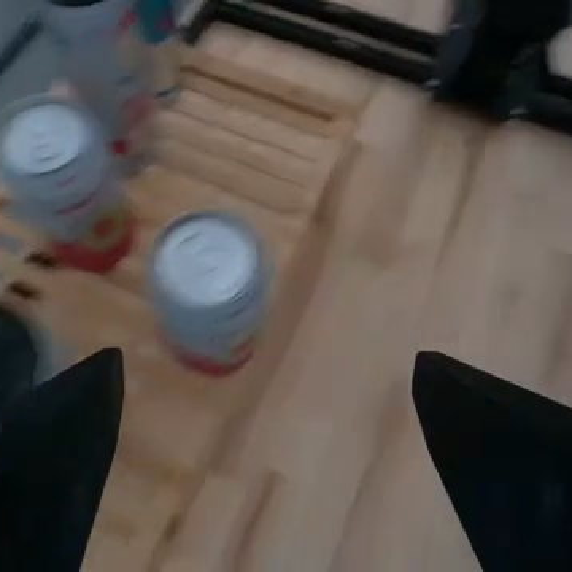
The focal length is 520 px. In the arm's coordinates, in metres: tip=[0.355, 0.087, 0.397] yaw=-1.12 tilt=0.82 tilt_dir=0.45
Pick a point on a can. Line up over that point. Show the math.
Can: at (207, 269)
Going straight down, the gripper lands at: (246, 512)
Gap right in the image ~ -0.024 m
Gap up in the image ~ 0.086 m
Image right, in the arm's axes = (cos(yaw), sin(yaw)) = (cos(-1.12), sin(-1.12)) = (0.436, -0.900)
Image up, in the arm's axes = (-sin(yaw), cos(yaw)) = (0.900, 0.436)
Move = gap right * image right + gap up * image up = -0.024 * (0.436, -0.900) + 0.086 * (0.900, 0.436) = (0.067, 0.059) m
New position = tip + move = (0.355, 0.087) + (0.067, 0.059) = (0.422, 0.146) m
Distance to move = sqrt(0.067**2 + 0.059**2) = 0.089 m
Lined up to begin with (within 0.02 m)? 0.089 >= 0.02, so no
